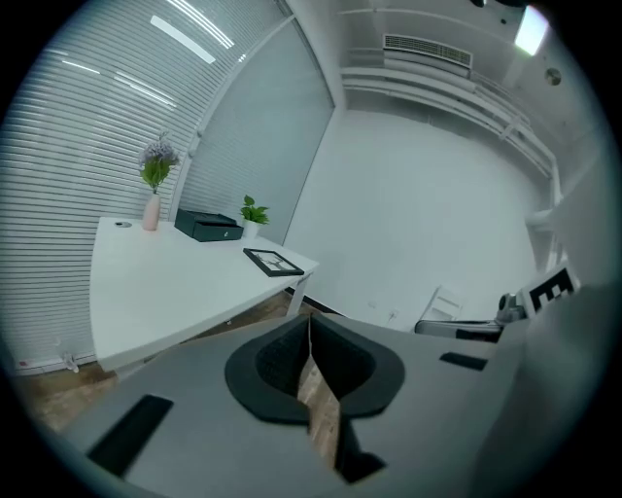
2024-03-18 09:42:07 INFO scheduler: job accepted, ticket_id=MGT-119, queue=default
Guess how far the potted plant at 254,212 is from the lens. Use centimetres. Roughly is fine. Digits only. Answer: 74
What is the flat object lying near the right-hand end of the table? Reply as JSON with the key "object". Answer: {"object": "picture frame"}
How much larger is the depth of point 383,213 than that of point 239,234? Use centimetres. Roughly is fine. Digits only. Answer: 72
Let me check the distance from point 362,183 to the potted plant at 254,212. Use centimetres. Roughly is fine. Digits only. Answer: 118
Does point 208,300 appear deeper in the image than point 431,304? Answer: No
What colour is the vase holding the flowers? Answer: Pale pink
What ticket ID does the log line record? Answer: MGT-119
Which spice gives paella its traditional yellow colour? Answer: Saffron
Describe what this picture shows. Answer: A fisheye view of a room with a white table by window blinds, holding a vase of flowers, a dark box, a small plant and a picture frame, with a gripper in the foreground.
